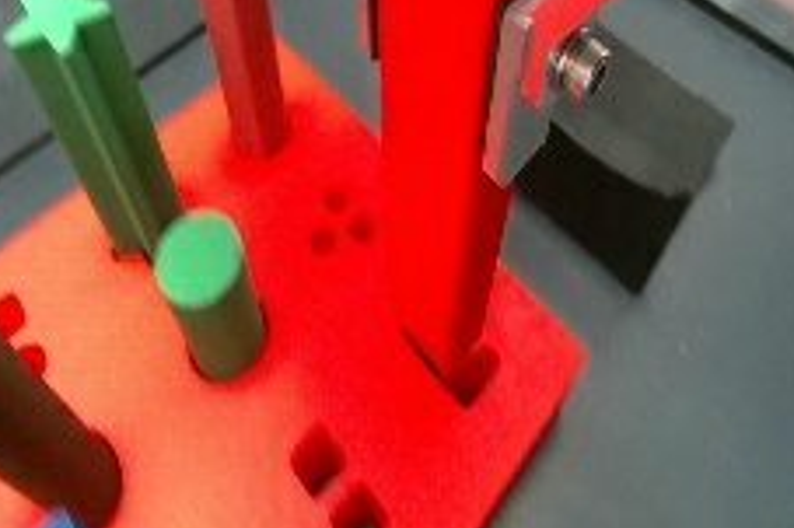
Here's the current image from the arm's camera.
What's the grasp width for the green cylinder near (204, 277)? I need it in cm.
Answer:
~2.9cm.
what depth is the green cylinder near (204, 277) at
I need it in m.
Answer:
~0.207m.
